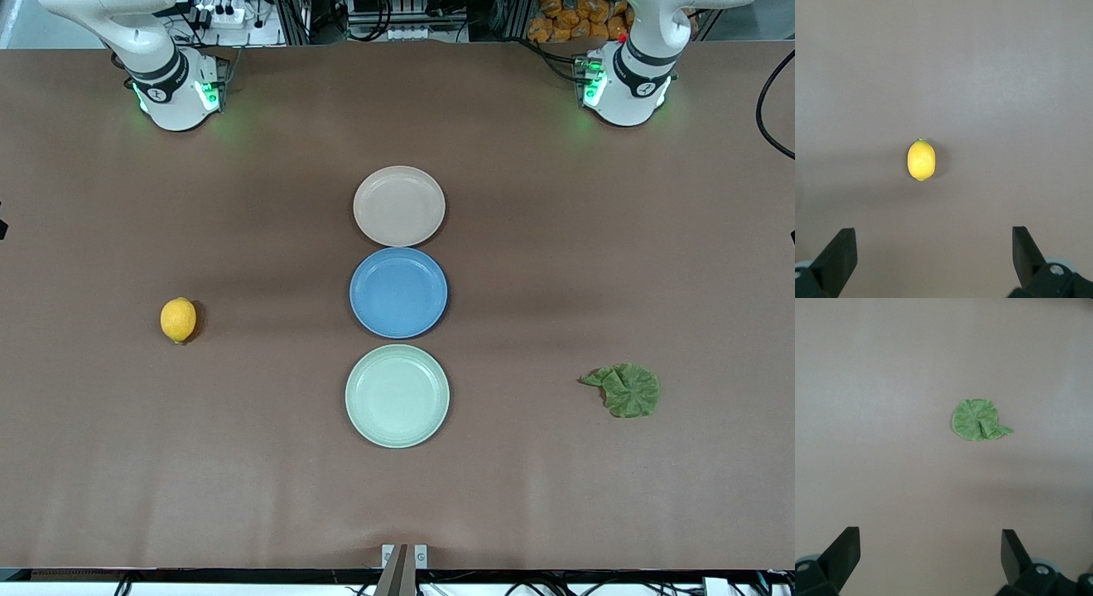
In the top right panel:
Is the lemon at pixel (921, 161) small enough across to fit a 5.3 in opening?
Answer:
yes
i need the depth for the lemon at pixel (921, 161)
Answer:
Maybe 56.0 cm.
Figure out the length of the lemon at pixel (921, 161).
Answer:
My estimate is 9.1 cm.
